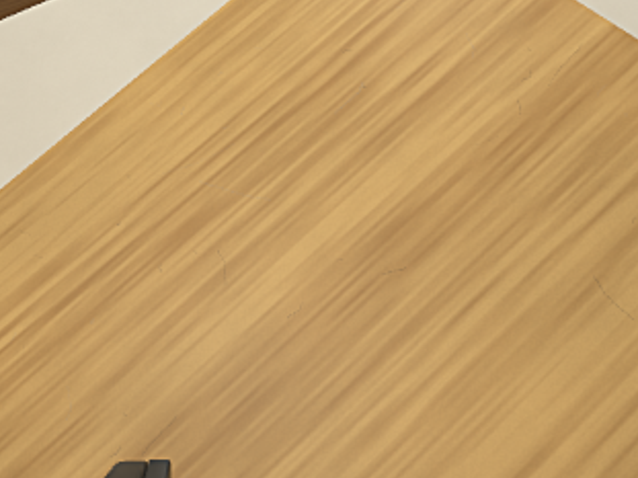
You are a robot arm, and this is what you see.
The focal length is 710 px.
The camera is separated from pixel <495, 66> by 25.4 cm.
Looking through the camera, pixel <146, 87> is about 26.8 cm away.
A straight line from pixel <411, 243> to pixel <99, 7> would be 16.5 cm long.
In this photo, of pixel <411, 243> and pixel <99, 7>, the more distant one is pixel <99, 7>.
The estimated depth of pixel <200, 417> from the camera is 22.1 cm.
